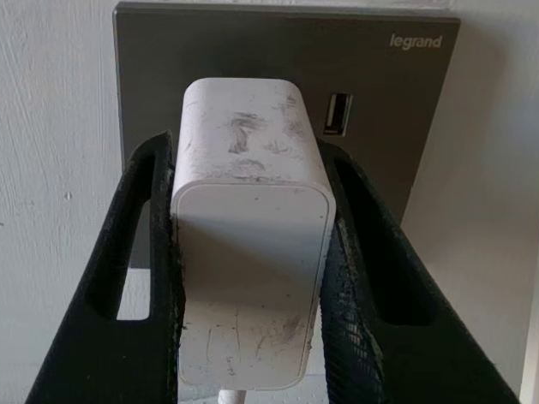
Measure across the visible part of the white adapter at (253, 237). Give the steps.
Real span: about 7.2 cm
Edges: (253, 79), (253, 390)
Span in the image = 390 - 79 = 311 px
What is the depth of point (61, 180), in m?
0.182
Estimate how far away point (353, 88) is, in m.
0.151
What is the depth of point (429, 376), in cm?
7.2
